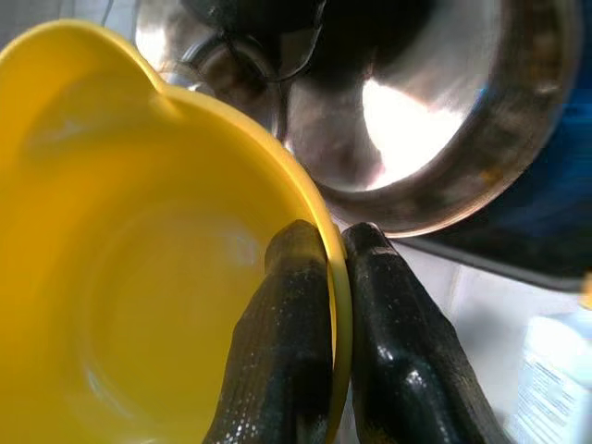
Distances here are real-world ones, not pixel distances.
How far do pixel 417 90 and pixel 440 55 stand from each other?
0.03 meters

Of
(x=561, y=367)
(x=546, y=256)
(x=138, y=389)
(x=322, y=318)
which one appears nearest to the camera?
(x=322, y=318)

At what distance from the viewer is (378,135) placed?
0.32 m

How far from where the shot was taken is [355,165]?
0.34 metres

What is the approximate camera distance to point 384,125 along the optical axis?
12.49 inches

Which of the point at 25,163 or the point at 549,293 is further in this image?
the point at 549,293

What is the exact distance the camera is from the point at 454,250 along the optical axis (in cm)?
33.4

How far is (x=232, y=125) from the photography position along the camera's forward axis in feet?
0.28

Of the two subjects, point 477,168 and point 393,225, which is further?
point 393,225

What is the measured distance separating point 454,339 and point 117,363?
13.9cm

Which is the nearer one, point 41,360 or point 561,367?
point 41,360

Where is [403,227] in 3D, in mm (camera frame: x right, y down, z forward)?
(97, 9, 332)

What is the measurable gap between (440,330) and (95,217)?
5.53 inches

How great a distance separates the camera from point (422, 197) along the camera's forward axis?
307 mm

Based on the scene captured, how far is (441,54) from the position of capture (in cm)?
28.2

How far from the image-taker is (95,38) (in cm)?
9.4

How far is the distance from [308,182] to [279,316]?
0.03 meters

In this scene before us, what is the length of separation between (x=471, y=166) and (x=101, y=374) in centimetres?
26.9

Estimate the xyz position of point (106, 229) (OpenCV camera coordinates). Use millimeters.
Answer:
(-77, 5, 154)

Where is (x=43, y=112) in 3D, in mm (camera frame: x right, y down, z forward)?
(-85, -35, 126)

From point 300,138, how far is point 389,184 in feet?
0.40

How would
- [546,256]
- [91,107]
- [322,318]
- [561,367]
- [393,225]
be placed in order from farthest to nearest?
[393,225], [546,256], [561,367], [91,107], [322,318]

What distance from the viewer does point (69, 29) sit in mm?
94
